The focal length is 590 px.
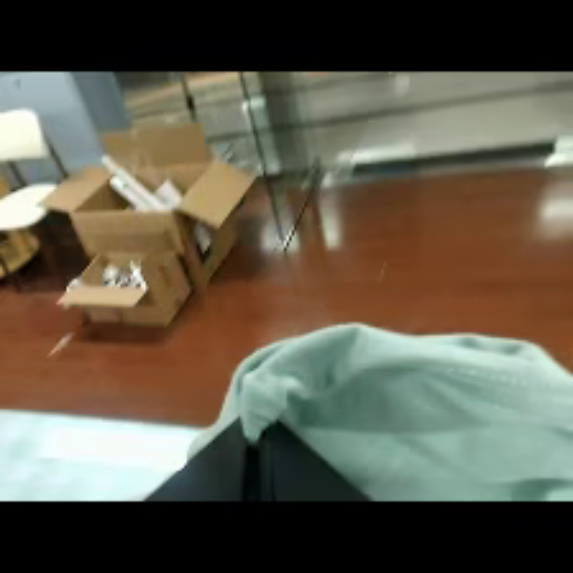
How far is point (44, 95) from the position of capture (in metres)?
2.464

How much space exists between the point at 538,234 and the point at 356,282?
1.943 feet

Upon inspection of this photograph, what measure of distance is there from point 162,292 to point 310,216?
2.280 ft

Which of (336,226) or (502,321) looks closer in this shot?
(502,321)

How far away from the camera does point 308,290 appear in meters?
1.965

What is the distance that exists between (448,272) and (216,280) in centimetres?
81.0

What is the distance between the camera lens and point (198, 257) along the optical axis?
209.0cm

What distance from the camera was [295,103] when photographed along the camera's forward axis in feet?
7.852

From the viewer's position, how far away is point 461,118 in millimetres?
2296

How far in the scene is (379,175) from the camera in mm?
2411

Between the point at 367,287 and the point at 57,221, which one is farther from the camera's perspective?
the point at 57,221

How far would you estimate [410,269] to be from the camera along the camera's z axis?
6.254 ft

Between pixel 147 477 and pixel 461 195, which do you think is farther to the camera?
pixel 461 195

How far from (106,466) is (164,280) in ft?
2.279

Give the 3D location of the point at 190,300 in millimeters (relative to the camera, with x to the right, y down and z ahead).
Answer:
(-208, -64, 2096)

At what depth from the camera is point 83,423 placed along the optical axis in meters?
1.763

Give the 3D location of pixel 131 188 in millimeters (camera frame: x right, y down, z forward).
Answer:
(-434, -484, 2176)

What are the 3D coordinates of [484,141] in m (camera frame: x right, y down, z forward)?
(0.934, -0.699, 2.328)

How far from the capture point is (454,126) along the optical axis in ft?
7.613

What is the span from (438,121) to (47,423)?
1833 millimetres

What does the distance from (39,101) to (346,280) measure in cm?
154.1
